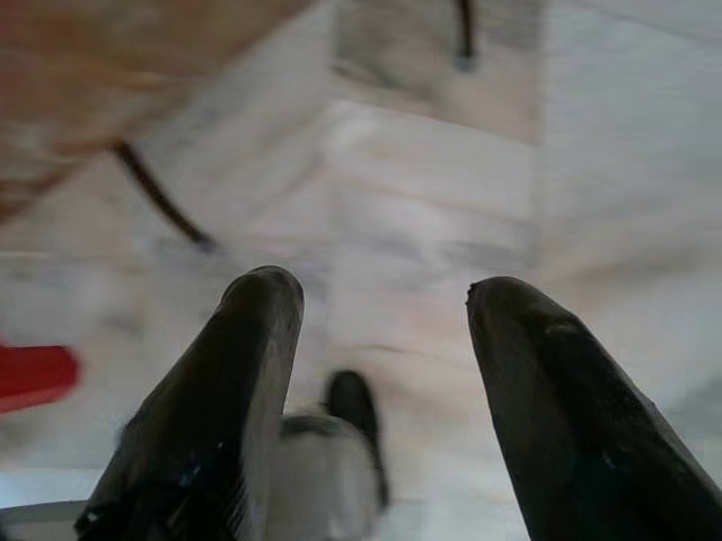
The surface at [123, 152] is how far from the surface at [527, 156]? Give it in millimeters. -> approx. 537 millimeters
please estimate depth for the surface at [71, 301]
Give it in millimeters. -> approx. 766 millimeters
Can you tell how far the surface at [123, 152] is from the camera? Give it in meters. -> approx. 0.508 meters
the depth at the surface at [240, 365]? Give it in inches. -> approx. 2.5 inches
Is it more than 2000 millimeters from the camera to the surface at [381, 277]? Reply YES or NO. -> NO
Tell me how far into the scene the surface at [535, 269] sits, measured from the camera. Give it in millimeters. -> approx. 647 millimeters
